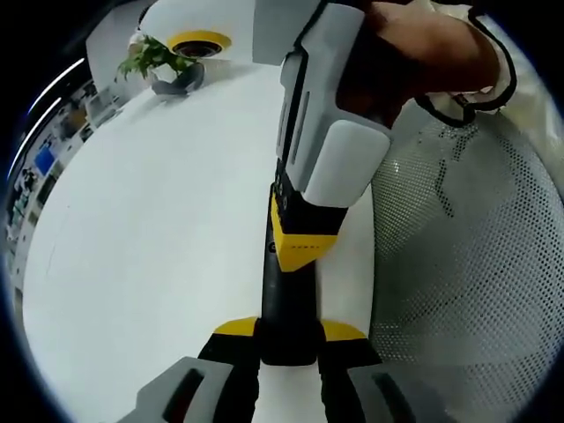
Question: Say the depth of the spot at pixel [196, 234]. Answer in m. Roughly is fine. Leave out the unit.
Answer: 0.16

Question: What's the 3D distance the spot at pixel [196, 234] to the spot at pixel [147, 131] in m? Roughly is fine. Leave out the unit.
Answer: 0.33

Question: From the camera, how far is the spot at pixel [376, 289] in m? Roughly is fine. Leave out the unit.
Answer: 0.14

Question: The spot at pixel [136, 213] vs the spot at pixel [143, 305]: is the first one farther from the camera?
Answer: yep

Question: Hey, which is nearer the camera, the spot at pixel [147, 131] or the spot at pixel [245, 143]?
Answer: spot at pixel [245, 143]

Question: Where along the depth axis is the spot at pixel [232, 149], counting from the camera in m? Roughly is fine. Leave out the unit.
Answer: 0.22

